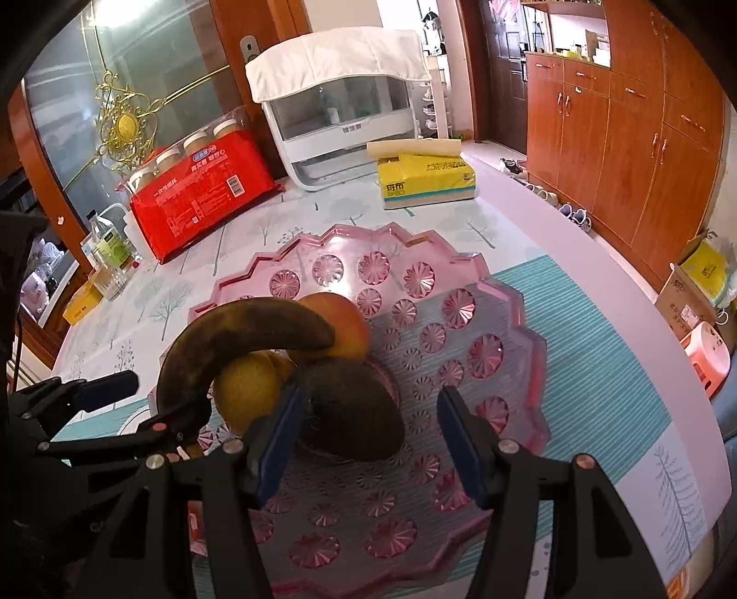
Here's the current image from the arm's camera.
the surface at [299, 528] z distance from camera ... 13 centimetres
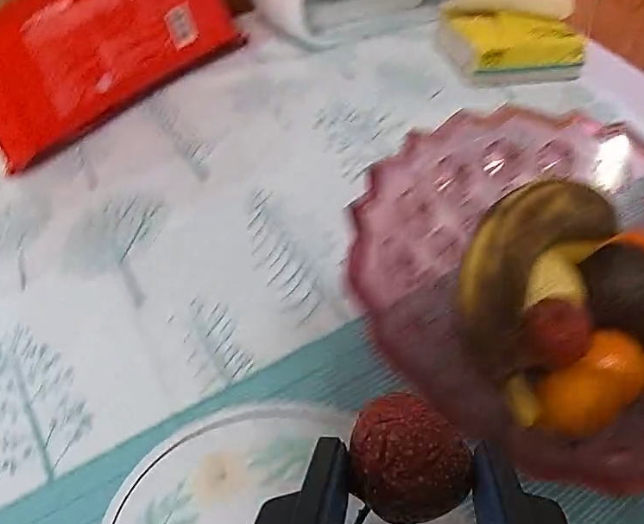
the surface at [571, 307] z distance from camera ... 22 centimetres
